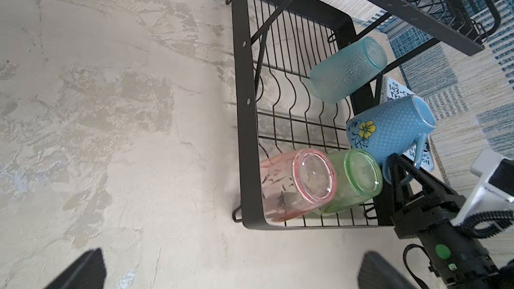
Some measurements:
### Robot, how far are your fingertips from the light-blue mug at (387, 129)? No need to be exact.
40 cm

